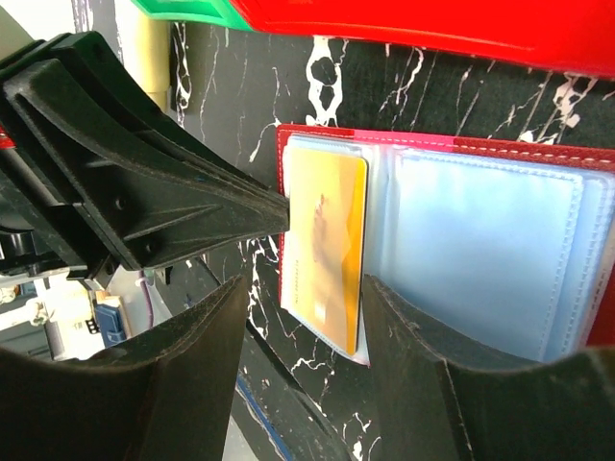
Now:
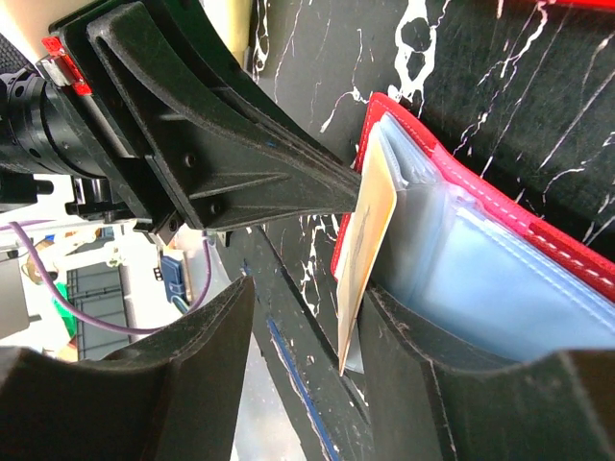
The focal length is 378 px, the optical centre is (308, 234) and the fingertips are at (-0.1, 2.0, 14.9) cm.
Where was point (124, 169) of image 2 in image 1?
[52, 218]
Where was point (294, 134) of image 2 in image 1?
[220, 167]
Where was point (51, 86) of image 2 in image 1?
out of view
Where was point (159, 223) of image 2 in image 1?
[94, 268]
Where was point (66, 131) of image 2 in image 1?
out of view
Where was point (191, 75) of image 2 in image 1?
[114, 122]
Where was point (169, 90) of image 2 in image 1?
[95, 138]
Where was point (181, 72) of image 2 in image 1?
[104, 120]
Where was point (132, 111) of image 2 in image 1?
[57, 162]
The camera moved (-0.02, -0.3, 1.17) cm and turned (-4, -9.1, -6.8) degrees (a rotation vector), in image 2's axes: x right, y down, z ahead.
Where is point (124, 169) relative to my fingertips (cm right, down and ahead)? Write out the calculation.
In image 1: (52, 218)
Lens distortion: small, but there's too little parallax to triangulate reliably
Estimated depth: about 16.0 cm
Right of the camera = (x - centre x) * depth / focal length = (124 - 308) * 16.0 / 378 = -7.8 cm
Down from the camera = (y - centre y) * depth / focal length = (169 - 234) * 16.0 / 378 = -2.8 cm
From the fingertips = (right, down, depth) - fingertips = (-7.8, -2.8, 16.0) - (-0.1, 2.0, 14.9) = (-7.7, -4.8, 1.1) cm
Between the fingers? no
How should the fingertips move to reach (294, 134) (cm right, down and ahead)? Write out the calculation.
In image 1: (220, 167)
Lens distortion: small
Without the rotation = (220, 167) rotated by (4, 9.1, 6.8) degrees = (291, 135)
Disparity in x = 291 - 294 = -3 px, too small to triangulate
Estimated depth: about 16.4 cm
Right of the camera = (x - centre x) * depth / focal length = (294 - 308) * 16.4 / 378 = -0.6 cm
Down from the camera = (y - centre y) * depth / focal length = (134 - 234) * 16.4 / 378 = -4.3 cm
From the fingertips = (right, down, depth) - fingertips = (-0.6, -4.3, 16.4) - (-0.1, 2.0, 14.9) = (-0.5, -6.3, 1.5) cm
Between the fingers? no
